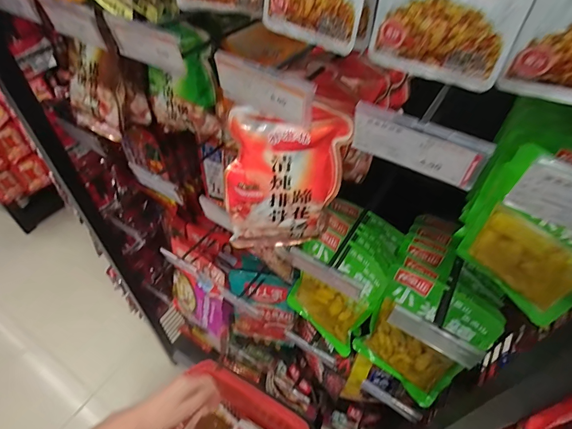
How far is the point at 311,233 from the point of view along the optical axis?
1.543ft

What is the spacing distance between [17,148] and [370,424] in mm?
1822

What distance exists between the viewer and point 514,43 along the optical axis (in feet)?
0.898

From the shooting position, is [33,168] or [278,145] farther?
[33,168]

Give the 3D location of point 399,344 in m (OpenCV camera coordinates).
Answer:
(0.179, 0.205, 0.550)

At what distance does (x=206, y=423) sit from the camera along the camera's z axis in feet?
3.974

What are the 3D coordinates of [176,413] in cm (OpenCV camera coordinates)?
(-15.9, 29.0, 50.9)

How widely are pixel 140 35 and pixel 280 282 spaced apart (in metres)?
0.549

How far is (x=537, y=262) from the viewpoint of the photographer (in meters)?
0.332

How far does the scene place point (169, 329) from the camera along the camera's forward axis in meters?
1.325

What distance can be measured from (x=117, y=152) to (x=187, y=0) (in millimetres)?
528

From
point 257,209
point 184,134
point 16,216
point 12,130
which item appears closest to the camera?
point 257,209

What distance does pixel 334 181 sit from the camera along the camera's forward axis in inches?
17.41

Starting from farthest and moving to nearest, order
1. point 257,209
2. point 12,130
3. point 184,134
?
point 12,130
point 184,134
point 257,209

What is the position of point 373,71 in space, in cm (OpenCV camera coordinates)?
(11.7, -19.2, 46.8)

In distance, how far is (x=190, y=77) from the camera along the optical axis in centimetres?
54.9

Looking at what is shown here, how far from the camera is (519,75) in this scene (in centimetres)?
28.8

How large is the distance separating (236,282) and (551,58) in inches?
26.35

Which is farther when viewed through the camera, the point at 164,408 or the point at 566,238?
the point at 164,408

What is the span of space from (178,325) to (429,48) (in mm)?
1335

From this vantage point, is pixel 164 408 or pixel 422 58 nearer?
pixel 422 58

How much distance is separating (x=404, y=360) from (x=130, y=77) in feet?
2.162

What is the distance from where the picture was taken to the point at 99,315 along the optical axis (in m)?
2.311
